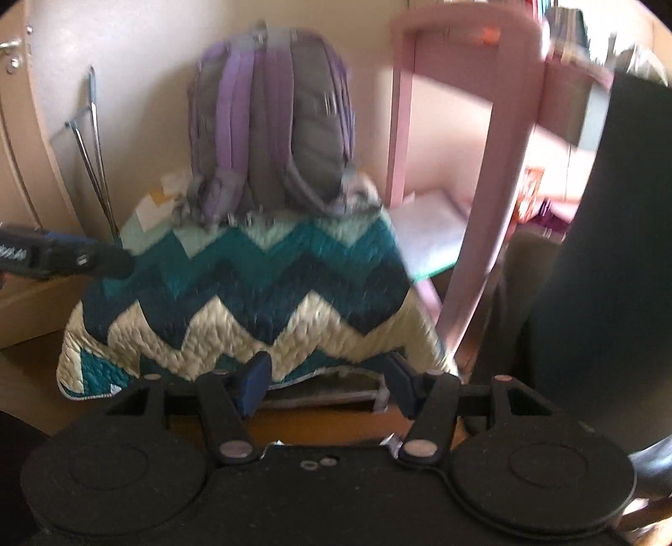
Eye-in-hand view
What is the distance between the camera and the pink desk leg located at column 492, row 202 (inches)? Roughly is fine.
14 in.
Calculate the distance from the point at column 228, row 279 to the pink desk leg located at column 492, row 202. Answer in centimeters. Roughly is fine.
41 cm.
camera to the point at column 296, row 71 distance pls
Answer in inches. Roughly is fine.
20 in.
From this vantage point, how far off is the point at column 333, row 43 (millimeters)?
571 mm.
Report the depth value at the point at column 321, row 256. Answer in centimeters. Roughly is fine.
53 cm.
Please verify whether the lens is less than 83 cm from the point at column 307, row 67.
Yep.
